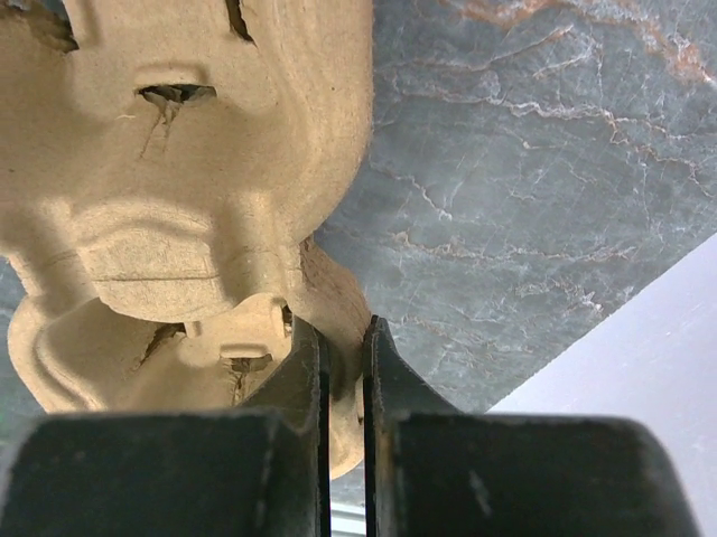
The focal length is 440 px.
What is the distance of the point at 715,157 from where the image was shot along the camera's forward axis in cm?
20.4

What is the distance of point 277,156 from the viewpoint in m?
0.099

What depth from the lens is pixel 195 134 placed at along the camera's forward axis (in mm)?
105

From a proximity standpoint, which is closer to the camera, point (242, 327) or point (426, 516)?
point (426, 516)

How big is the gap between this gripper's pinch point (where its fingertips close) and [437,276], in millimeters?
80

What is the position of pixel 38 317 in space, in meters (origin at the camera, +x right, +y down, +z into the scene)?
(-0.083, 0.012, 0.113)

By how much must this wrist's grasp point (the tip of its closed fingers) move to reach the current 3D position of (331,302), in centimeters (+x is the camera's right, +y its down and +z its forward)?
(-0.5, -1.2, -3.1)

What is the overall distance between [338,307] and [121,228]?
2.21 inches

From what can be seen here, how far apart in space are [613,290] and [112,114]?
0.834ft

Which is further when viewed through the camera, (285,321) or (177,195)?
(285,321)

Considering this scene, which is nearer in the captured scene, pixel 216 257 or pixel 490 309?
pixel 216 257

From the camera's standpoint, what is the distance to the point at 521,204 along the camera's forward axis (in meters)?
0.198

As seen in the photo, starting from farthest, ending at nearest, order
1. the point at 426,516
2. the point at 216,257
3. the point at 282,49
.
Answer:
the point at 216,257, the point at 282,49, the point at 426,516

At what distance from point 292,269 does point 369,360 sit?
0.096 feet

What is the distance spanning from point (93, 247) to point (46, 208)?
0.56 inches

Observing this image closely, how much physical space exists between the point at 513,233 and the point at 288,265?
0.451ft

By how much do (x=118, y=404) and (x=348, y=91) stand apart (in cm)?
12.0

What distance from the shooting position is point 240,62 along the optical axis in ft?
0.334

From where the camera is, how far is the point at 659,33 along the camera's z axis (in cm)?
16.2

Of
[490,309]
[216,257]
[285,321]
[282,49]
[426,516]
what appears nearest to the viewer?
[426,516]

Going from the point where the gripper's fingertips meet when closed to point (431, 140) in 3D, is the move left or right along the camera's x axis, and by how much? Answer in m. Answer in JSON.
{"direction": "right", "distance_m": 0.031}

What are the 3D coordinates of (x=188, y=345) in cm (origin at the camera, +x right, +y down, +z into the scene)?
(-6.1, 2.7, 15.8)

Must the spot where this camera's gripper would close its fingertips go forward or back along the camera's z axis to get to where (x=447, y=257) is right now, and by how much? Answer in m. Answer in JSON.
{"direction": "forward", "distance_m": 0.060}

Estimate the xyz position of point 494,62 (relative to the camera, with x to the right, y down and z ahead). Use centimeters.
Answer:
(5.0, -7.5, 15.7)

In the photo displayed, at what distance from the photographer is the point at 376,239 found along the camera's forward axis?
195 mm

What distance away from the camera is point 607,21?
0.513 ft

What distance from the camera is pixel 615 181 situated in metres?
0.201
